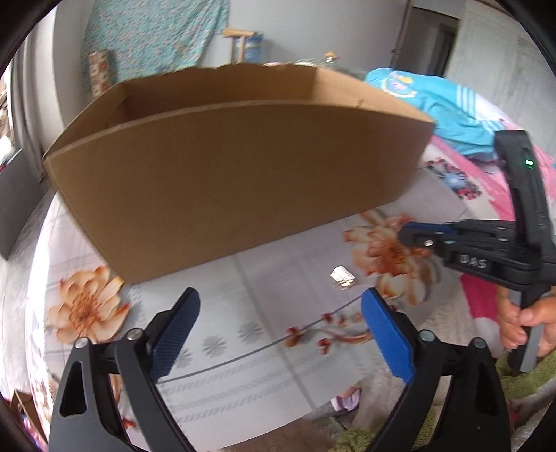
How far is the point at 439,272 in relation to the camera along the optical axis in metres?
0.169

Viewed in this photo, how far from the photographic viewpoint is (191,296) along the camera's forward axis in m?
0.096

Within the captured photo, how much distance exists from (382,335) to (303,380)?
0.059 m

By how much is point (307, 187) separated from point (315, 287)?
0.230 feet

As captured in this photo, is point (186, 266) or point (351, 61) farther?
point (351, 61)

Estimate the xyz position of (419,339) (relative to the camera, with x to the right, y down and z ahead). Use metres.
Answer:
(0.054, 0.040, 0.061)

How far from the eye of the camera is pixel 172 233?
0.367 feet

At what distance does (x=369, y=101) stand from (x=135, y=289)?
1.016 feet

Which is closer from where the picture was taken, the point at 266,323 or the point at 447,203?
the point at 266,323

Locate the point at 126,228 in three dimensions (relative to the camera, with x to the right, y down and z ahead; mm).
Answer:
(-80, -3, 92)

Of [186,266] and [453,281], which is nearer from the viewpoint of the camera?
[186,266]

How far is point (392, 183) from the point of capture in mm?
190

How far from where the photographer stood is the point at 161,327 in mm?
70

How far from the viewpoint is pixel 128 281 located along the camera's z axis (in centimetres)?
12.3

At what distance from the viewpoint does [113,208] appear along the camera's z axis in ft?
0.262

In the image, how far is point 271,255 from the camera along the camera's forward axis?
164 mm

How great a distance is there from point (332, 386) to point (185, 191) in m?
0.139
